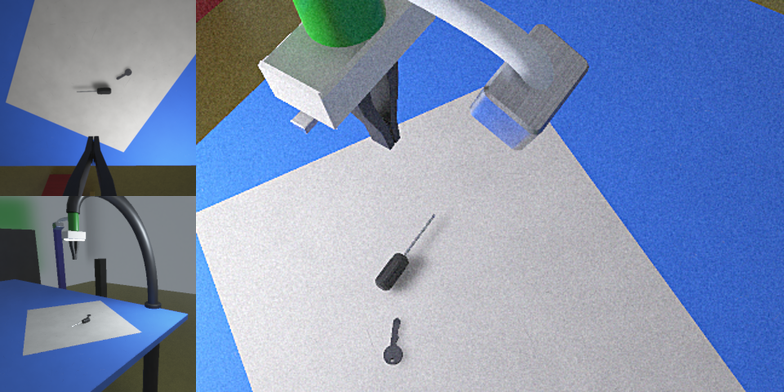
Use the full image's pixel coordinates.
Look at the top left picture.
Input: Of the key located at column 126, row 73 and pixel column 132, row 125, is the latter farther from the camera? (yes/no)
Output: Yes.
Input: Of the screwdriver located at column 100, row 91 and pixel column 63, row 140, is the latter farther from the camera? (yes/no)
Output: Yes.
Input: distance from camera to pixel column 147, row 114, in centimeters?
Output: 47
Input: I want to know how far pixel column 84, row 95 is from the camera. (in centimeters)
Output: 45
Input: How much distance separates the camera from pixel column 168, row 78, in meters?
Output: 0.42
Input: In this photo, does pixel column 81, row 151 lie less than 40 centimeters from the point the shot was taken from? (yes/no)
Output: No.
